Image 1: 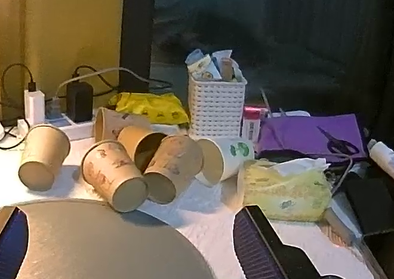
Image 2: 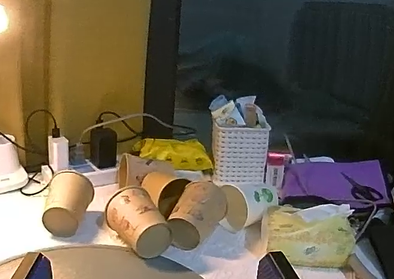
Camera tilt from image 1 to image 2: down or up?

up

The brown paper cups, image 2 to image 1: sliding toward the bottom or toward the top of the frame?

toward the top

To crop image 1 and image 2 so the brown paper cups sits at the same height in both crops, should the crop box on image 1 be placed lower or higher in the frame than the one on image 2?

higher

